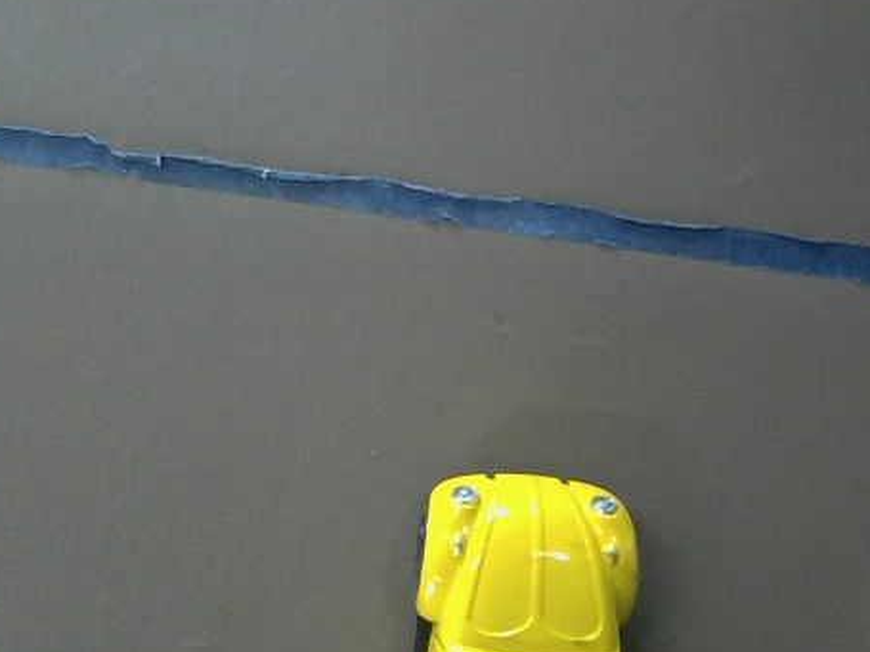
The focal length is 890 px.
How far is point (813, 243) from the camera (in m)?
0.235
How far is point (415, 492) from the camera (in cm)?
21.4
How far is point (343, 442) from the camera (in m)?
0.215
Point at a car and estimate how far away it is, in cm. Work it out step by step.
Pixel: (528, 553)
Edges: (419, 574), (637, 574)
Apparent size = 637 - 419 = 218 px
Real size: about 4.8 cm
Depth = focal length * real size / apparent size = 890 * 4.8 / 218 = 19.6 cm
